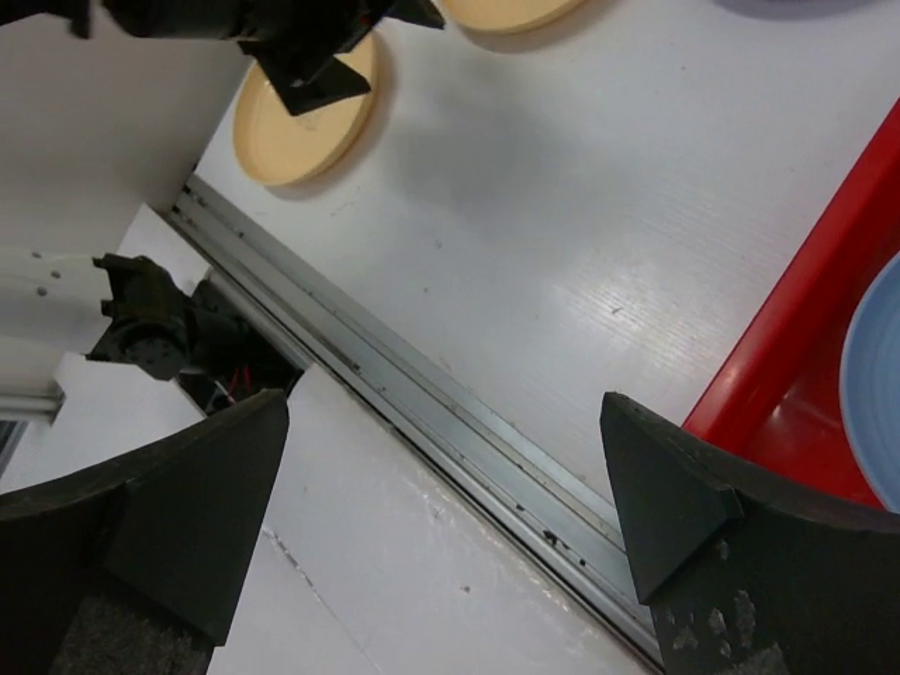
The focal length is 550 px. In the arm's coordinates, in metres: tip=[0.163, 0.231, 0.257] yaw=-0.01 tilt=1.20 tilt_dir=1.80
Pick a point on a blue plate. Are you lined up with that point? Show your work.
Blue plate: pixel (869, 359)
Spot straight below the gripper: (652, 447)
Error right in the picture: about 0.116 m
Error up in the picture: about 0.036 m
Picture right, in the arm's axes = (cos(yaw), sin(yaw)) = (cos(-0.01), sin(-0.01)) = (1.000, -0.010)
Picture up, in the arm's axes = (-sin(yaw), cos(yaw)) = (0.010, 1.000)
Move = error right * picture right + error up * picture up = 0.116 * (1.000, -0.010) + 0.036 * (0.010, 1.000) = (0.116, 0.035) m
New position = tip + move = (0.163, 0.231) + (0.116, 0.035) = (0.279, 0.266) m
Length of the move = sqrt(0.116^2 + 0.035^2) = 0.121 m
Lined up (within 0.02 m)? 0.121 >= 0.02, so no
